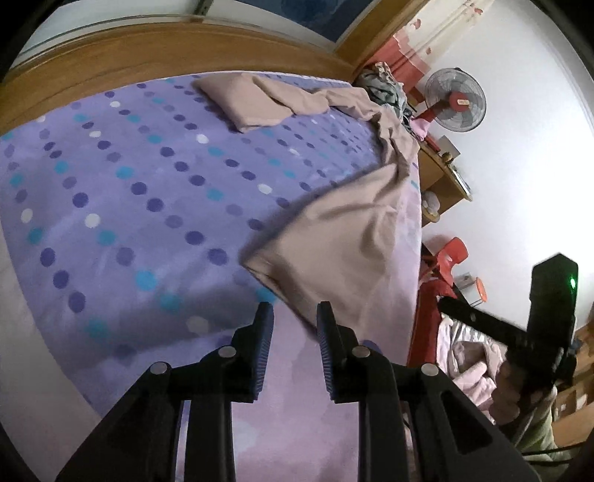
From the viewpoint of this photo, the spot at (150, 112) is 163 mm away.
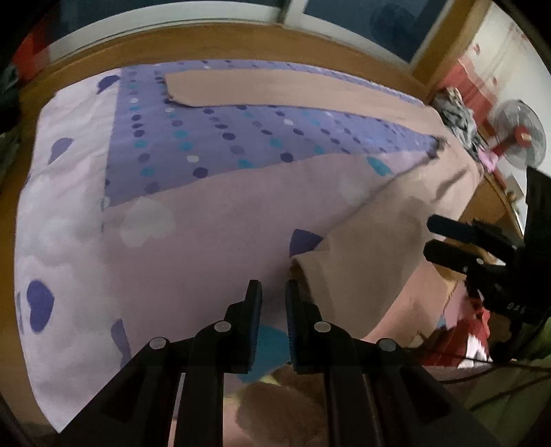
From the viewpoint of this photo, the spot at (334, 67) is 397 mm away.
